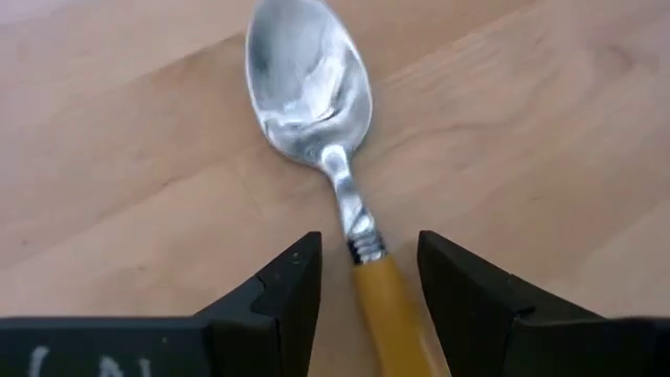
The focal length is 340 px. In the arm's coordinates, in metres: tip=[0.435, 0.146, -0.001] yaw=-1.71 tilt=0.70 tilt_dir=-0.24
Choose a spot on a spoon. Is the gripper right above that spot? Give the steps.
Spoon: pixel (319, 100)
Going straight down, the gripper lands at: (369, 250)
Offset right in the picture ~ -0.016 m
Offset up in the picture ~ 0.051 m
Picture right, in the arm's axes = (cos(yaw), sin(yaw)) = (cos(-1.71), sin(-1.71)) = (-0.139, -0.990)
Picture up, in the arm's axes = (-sin(yaw), cos(yaw)) = (0.990, -0.139)
Move = offset right * picture right + offset up * picture up = -0.016 * (-0.139, -0.990) + 0.051 * (0.990, -0.139) = (0.053, 0.009) m
Goal = tip + move = (0.435, 0.146) + (0.053, 0.009) = (0.488, 0.155) m
Distance to move = sqrt(0.053**2 + 0.009**2) = 0.054 m
Lined up (within 0.02 m)? 0.054 >= 0.02, so no
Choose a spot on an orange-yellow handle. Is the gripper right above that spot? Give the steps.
Orange-yellow handle: pixel (386, 305)
Going straight down, the gripper lands at: (369, 250)
Offset right in the picture ~ 0.004 m
Offset up in the picture ~ -0.017 m
Picture right, in the arm's axes = (cos(yaw), sin(yaw)) = (cos(-1.71), sin(-1.71)) = (-0.139, -0.990)
Picture up, in the arm's axes = (-sin(yaw), cos(yaw)) = (0.990, -0.139)
Move = offset right * picture right + offset up * picture up = 0.004 * (-0.139, -0.990) + (-0.017) * (0.990, -0.139) = (-0.017, -0.002) m
Goal = tip + move = (0.435, 0.146) + (-0.017, -0.002) = (0.418, 0.144) m
Distance to move = sqrt((-0.017)**2 + (-0.002)**2) = 0.017 m
Lined up (within 0.02 m)? 0.017 < 0.02, so yes
